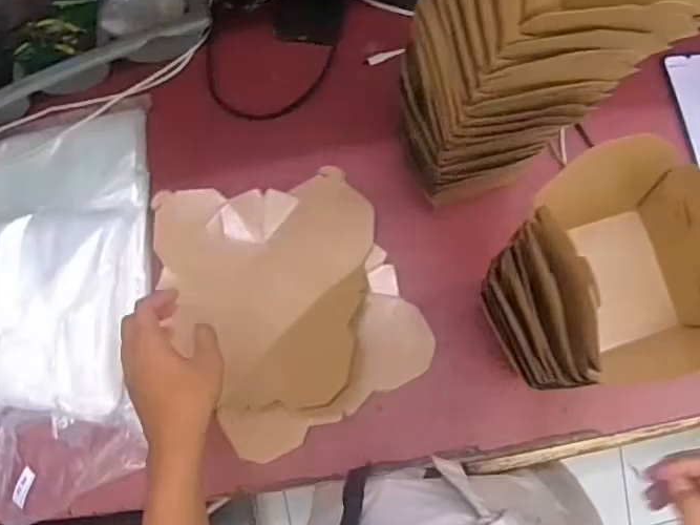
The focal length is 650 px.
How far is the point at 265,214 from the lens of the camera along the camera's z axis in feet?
2.26

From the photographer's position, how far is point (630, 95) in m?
0.72

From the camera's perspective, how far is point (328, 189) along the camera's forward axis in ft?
2.26

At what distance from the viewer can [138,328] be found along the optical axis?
525mm

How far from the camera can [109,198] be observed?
27.53 inches

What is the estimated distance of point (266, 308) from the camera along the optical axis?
0.67 meters

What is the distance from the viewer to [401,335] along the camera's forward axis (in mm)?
662

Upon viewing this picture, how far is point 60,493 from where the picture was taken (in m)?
0.67

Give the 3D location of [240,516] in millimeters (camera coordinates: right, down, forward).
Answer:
(-240, 529, 1276)

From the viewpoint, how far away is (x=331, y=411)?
66.3 centimetres

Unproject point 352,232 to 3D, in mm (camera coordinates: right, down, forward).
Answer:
(2, -32, 679)

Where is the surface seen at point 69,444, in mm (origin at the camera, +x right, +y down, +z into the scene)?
(-331, 200, 681)
